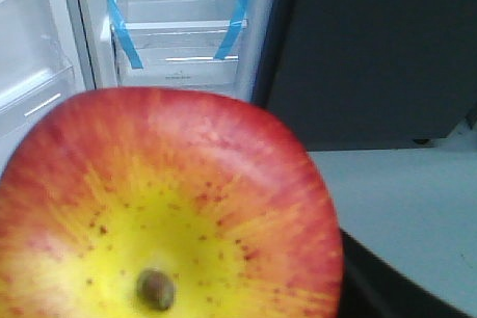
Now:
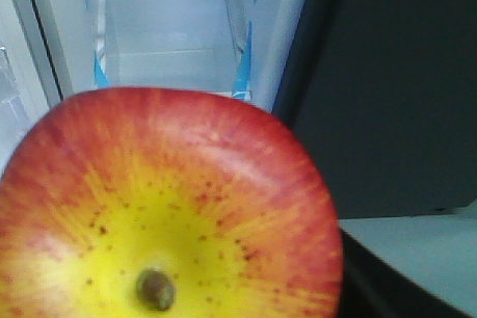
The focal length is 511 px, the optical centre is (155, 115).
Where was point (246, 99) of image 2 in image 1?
[243, 27]
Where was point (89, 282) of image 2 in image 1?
moved
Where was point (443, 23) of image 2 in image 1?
out of view
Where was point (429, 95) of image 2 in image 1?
[403, 9]
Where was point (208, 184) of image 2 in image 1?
moved
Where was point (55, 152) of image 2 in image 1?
moved
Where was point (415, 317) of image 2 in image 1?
on the gripper
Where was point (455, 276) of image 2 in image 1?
[433, 200]
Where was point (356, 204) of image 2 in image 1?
[343, 132]
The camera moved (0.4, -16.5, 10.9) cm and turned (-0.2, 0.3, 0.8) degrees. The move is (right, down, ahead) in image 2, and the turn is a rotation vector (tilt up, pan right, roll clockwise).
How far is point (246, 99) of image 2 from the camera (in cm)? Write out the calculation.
Same point in image 1: (243, 27)
Lens distortion: small
Without the rotation = (243, 27) rotated by (0.2, -0.3, -0.8) degrees = (239, 24)
Shift in y = 24 - 99 = -75 px
Pixels from centre = 24 - 115 = -91 px
Depth = (focal length * move down - pixels from centre * move ahead) / shift = (511 * (-16.5) - (-91) * 10.9) / (-75) = (-8431.5 - (-991.9)) / (-75) = -7439.6 / (-75) = 99.2 cm
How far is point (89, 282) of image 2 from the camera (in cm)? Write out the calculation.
Same point in image 1: it moved, so can't triangulate
Estimated depth ~ 8.2 cm
